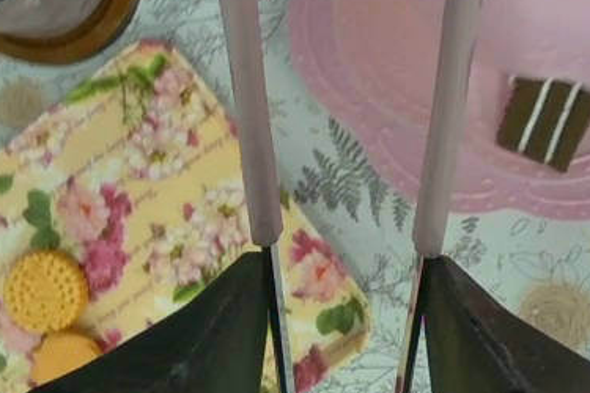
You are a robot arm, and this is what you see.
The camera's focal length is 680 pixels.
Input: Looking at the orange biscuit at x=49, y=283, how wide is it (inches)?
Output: The width across the orange biscuit at x=49, y=283 works out to 2.0 inches.
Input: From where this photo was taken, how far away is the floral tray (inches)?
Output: Looking through the camera, the floral tray is about 15.5 inches away.
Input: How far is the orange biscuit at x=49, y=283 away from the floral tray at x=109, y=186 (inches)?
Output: Measured in 3D, the distance from the orange biscuit at x=49, y=283 to the floral tray at x=109, y=186 is 2.5 inches.
